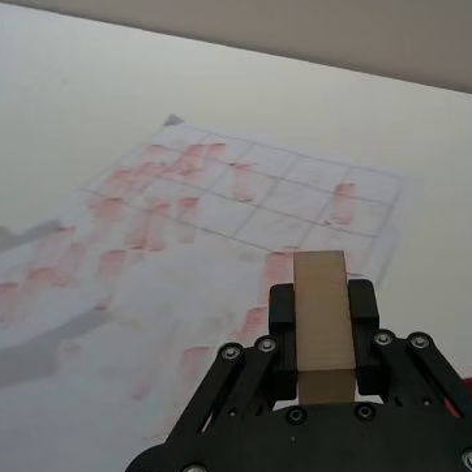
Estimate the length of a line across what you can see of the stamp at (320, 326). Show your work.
Physical size ≈ 1.7 cm
Endpoints: (296, 328), (352, 325)
Size in the image = √((352 − 296)² + (328 − 325)²) = 56 px
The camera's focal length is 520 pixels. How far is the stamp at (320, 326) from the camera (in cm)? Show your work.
Distance from the camera = focal length × physical size ÷ size in the image = 520 × 1.7 ÷ 56 = 15.8 cm
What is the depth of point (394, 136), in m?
0.398
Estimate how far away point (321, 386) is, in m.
0.147
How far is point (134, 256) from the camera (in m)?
0.290
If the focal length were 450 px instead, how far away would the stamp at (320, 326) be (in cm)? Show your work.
Distance from the camera = focal length × physical size ÷ size in the image = 450 × 1.7 ÷ 56 = 13.7 cm
